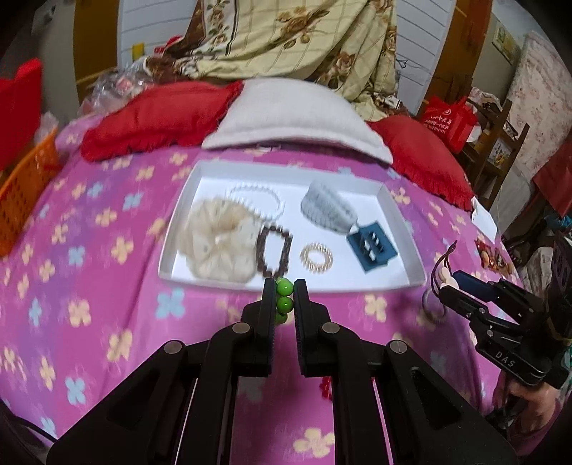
How far does the camera sit from the grey pillow at (289, 117)? (in mm) Just the number. Answer: 405
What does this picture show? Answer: It shows black gripper parts in front of a white tray of hair accessories on a bed with a purple floral cover.
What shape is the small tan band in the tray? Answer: A round ring
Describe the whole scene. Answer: A white tray holding scrunchies and ring-shaped bands sits on a bed with a purple floral cover. A pale pillow and red cushions lie behind it, with a bunched patterned cloth further back. Black gripper parts reach in from the bottom, and another black device is at the right.
